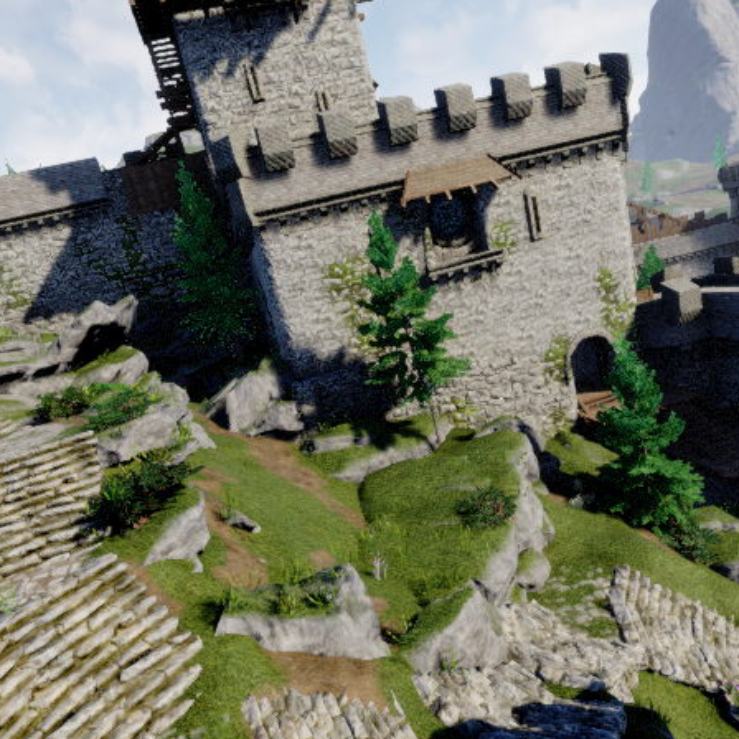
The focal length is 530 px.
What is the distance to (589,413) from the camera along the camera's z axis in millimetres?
29772

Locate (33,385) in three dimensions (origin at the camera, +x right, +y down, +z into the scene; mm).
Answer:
(-14100, 664, 21494)

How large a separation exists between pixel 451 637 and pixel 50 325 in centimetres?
3356

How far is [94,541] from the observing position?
1166 centimetres

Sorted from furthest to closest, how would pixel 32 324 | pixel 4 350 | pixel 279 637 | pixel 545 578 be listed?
pixel 32 324, pixel 4 350, pixel 545 578, pixel 279 637

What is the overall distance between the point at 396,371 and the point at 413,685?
1486 centimetres

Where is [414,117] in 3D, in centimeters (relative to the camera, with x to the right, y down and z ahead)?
(205, -1167, 2492)

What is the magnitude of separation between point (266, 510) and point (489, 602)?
7386 millimetres

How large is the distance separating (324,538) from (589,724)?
9.20 metres

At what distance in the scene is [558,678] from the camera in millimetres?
12884

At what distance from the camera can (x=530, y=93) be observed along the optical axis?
1030 inches

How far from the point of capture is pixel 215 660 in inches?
367

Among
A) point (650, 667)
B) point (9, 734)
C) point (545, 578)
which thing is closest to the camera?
point (9, 734)

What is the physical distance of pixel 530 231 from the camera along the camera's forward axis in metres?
28.1

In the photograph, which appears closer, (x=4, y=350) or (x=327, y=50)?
(x=4, y=350)

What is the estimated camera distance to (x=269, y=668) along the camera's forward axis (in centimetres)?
966

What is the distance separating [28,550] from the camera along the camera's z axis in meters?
11.3

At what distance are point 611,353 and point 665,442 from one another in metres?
9.26

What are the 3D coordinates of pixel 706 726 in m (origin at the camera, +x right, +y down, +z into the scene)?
(8.80, 9.36, 14.03)

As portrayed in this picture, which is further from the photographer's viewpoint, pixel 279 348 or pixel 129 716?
pixel 279 348

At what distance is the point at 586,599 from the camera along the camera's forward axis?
17.6 meters

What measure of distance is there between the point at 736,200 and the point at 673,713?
7815cm

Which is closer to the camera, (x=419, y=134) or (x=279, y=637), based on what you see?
(x=279, y=637)
